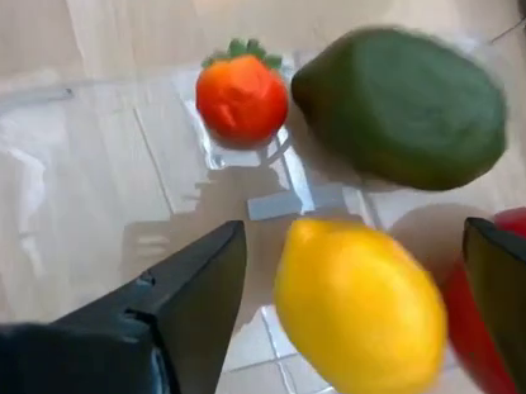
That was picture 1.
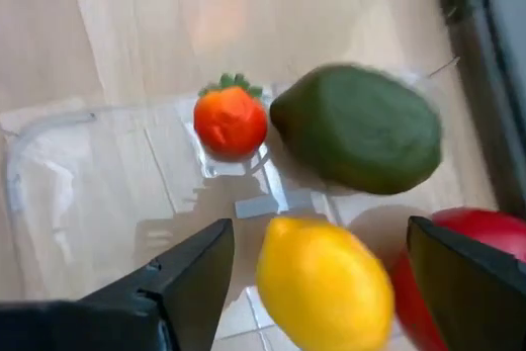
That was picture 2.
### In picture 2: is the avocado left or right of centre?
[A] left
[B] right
[B] right

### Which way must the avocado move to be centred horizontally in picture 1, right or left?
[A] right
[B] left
[B] left

